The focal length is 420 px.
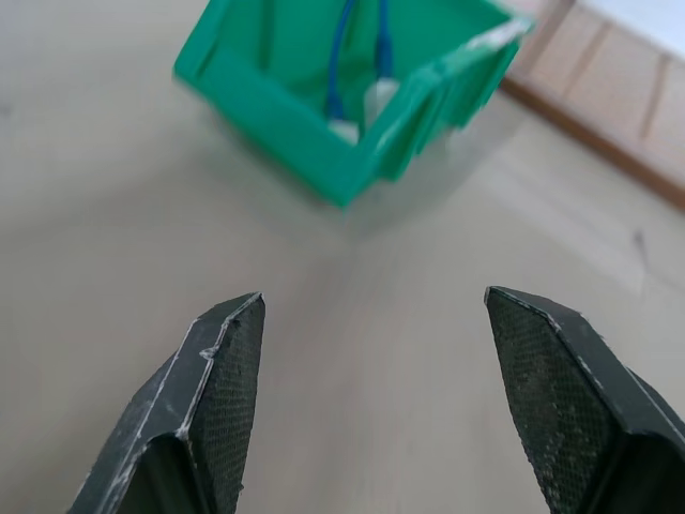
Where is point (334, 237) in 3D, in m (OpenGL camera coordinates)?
(-0.001, 0.010, -0.218)

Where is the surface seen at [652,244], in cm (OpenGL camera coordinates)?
(22.1, 0.9, -29.1)

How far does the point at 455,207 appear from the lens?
0.260 metres

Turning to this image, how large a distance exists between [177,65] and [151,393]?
19.1 centimetres

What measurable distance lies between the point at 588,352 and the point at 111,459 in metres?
0.073

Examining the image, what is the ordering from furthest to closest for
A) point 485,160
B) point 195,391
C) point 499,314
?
point 485,160, point 499,314, point 195,391

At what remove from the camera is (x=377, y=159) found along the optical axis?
18.7cm

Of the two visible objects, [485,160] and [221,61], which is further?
[485,160]

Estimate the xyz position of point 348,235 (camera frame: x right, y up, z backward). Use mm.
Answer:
(6, 12, -221)

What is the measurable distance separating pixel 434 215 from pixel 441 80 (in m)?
0.089

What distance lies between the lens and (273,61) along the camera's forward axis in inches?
9.16

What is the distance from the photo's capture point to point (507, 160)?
1.014 feet

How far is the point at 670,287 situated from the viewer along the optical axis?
26.6cm

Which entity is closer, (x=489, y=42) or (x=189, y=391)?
(x=189, y=391)

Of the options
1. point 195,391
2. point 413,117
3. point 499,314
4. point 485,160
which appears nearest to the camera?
point 195,391

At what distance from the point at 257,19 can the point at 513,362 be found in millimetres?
206

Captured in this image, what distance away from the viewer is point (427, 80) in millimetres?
173

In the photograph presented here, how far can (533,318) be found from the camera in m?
0.081

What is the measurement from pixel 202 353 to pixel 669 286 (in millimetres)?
307

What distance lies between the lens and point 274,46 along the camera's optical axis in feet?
0.750

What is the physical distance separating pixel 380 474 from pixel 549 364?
76 mm

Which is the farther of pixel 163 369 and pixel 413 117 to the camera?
pixel 413 117

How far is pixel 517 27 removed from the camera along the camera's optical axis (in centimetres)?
23.1
